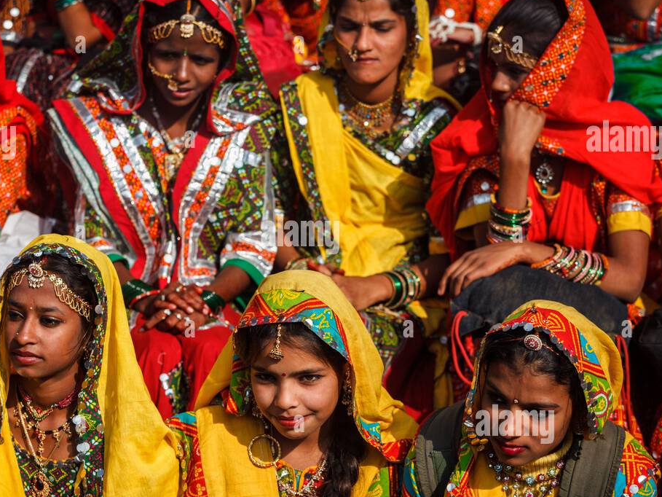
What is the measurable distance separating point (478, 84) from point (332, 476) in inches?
106

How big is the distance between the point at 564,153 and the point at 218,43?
5.19 ft

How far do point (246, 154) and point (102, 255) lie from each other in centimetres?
143

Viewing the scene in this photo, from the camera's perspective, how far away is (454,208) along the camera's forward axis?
530 centimetres

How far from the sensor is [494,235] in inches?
199

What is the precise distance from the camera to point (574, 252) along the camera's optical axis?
497 cm

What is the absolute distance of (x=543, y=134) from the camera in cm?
516

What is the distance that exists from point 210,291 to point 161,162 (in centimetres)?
74

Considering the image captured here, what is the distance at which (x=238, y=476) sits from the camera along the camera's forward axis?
159 inches

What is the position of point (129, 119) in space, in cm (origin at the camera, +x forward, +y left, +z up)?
(562, 90, 57)

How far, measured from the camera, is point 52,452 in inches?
163

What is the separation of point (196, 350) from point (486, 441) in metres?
1.37

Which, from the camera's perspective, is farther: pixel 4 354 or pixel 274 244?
pixel 274 244

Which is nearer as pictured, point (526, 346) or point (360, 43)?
point (526, 346)

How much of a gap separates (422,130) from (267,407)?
2037 mm

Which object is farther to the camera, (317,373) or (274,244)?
(274,244)

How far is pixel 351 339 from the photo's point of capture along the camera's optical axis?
13.4ft

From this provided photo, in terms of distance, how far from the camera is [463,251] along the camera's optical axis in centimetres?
537

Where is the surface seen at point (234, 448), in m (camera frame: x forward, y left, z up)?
(4.09, 0.32, -0.65)

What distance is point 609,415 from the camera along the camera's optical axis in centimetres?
392

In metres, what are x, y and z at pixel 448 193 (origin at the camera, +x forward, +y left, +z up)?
(5.31, -0.50, 0.23)
